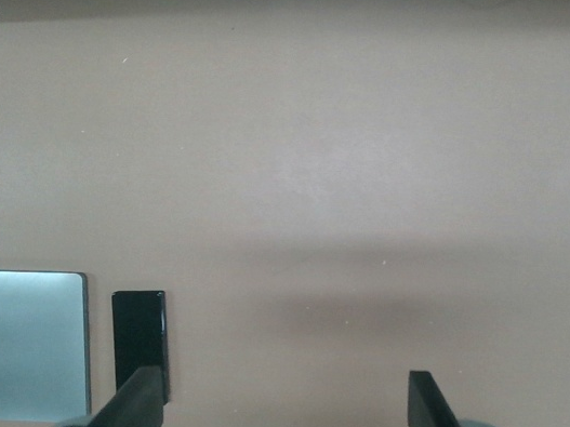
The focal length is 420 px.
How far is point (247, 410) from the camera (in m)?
0.57
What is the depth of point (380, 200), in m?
0.54
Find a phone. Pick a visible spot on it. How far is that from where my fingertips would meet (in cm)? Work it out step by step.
Where the fingertips would meet: at (289, 379), depth ~ 16.4 cm
Phone: at (140, 338), depth ~ 56.8 cm
Forward = object depth - fingertip depth = 56.8 - 16.4 = 40.4 cm
Right of the fingertips ~ -23.1 cm
Down from the fingertips ~ 9.2 cm
Distance = sqrt(forward**2 + right**2 + down**2) = sqrt(40.4**2 + (-23.1)**2 + 9.2**2) = 47.4 cm
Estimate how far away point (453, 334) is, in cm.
54.6
